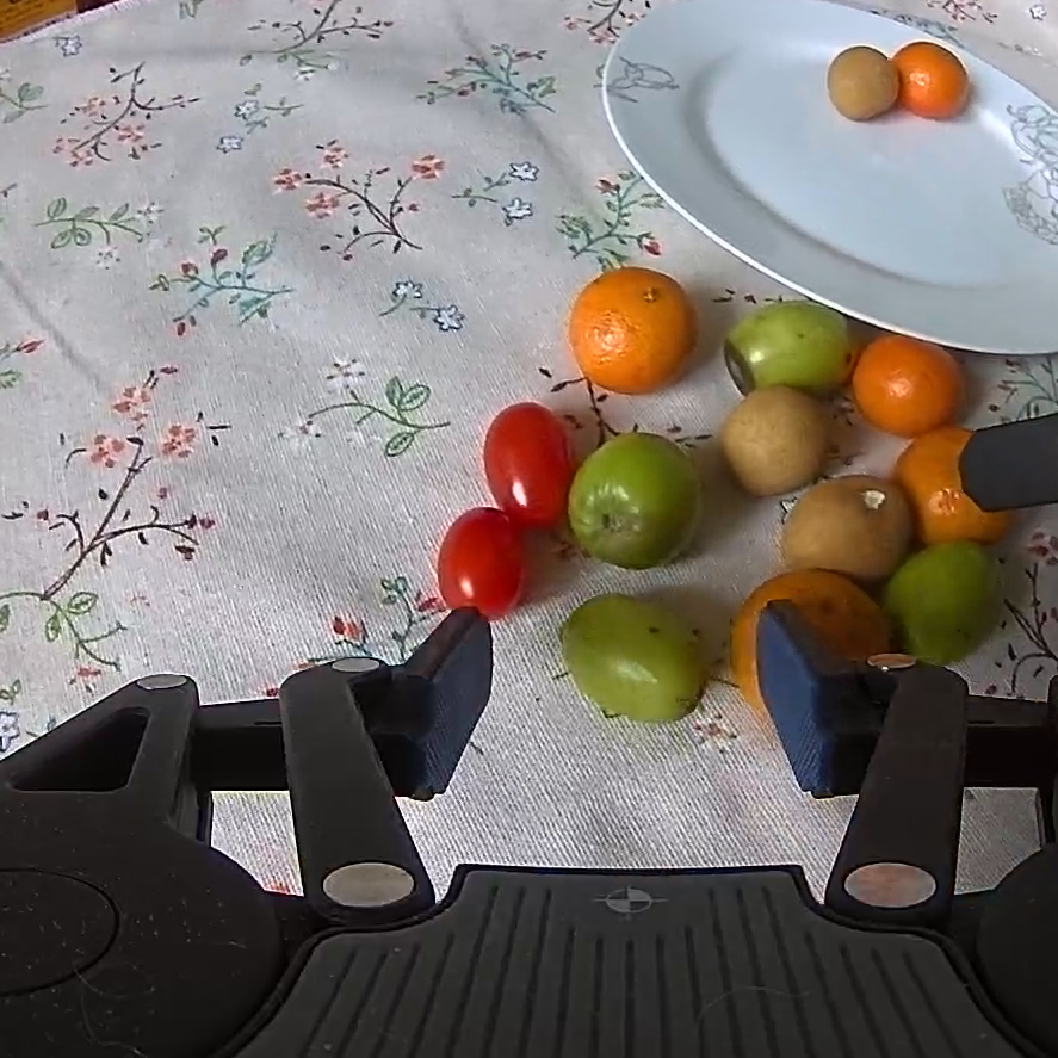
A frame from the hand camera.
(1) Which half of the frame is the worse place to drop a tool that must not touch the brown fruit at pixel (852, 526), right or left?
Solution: Right.
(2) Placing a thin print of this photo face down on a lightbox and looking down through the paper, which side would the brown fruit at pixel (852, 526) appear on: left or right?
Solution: Left.
